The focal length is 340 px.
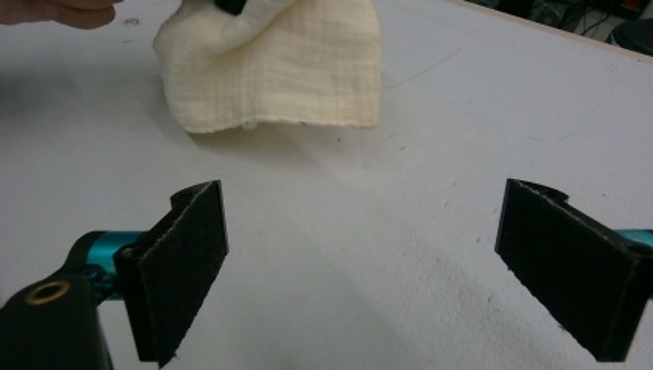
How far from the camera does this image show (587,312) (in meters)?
0.070

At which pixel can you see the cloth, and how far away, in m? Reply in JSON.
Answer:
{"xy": [285, 65], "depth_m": 0.205}

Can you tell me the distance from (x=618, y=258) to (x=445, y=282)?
0.103m

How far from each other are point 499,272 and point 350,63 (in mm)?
142

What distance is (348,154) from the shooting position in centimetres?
22.4

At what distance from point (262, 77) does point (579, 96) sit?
261 millimetres

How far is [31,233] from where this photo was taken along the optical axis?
0.594 feet

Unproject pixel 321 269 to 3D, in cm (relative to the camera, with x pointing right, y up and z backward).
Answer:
(-0.2, -4.1, -16.6)

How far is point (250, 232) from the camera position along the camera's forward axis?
0.592 ft

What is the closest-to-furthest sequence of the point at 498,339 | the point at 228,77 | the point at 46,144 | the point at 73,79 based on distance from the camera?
the point at 498,339
the point at 228,77
the point at 46,144
the point at 73,79

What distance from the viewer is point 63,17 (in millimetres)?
220

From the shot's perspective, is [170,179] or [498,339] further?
[170,179]

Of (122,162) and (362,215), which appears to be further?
(122,162)

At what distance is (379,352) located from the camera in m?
0.139

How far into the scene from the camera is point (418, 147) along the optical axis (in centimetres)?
23.0

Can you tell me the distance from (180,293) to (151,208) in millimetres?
136

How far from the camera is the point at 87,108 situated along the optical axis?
0.861 ft

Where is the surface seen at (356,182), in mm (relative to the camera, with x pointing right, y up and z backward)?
(19, 2, -206)
